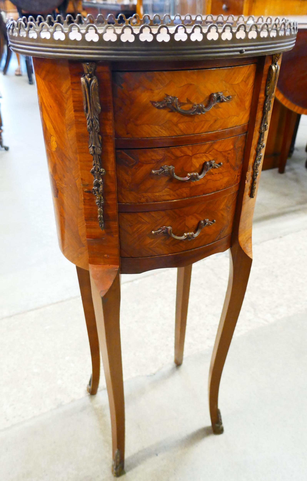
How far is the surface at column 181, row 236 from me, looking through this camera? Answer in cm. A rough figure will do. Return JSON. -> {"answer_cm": 89}
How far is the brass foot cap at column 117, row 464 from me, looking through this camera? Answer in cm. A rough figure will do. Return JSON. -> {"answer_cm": 105}
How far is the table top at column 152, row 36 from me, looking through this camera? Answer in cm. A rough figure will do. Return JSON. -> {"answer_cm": 71}
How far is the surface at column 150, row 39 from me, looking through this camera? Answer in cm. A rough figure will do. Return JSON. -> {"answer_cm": 71}
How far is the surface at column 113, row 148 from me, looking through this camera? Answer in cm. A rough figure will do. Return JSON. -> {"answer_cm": 78}
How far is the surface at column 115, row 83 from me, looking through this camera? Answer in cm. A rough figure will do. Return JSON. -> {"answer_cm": 75}
